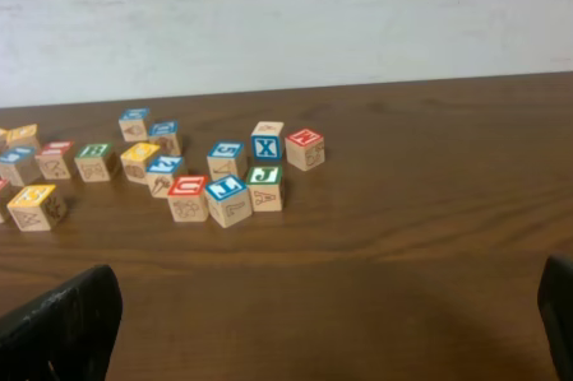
- Which side would I find the cube @ (188, 200) on relative to my fingers, left or right?
- left
- After going 400 millimeters forward, am I still short of the cube @ (188, 200)? (Y/N)
- N
